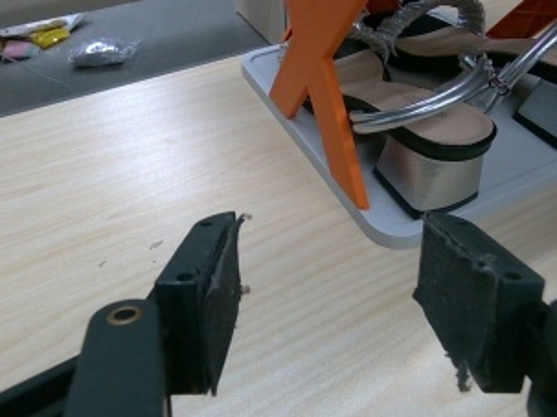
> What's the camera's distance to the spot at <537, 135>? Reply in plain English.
The z-distance from the camera to the spot at <537, 135> is 282 millimeters.
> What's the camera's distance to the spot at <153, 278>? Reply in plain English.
The z-distance from the camera to the spot at <153, 278> is 237 millimeters.
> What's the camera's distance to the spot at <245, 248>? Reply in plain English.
The z-distance from the camera to the spot at <245, 248> is 247 millimeters.
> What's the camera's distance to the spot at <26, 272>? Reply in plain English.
The z-distance from the camera to the spot at <26, 272> is 246 millimeters.
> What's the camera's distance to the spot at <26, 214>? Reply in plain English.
The z-distance from the camera to the spot at <26, 214> is 280 millimeters.
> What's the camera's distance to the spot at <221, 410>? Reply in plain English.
The z-distance from the camera to the spot at <221, 410> is 185 millimeters.
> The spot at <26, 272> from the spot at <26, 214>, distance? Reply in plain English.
A string stretched from the spot at <26, 272> to the spot at <26, 214> would measure 53 millimeters.
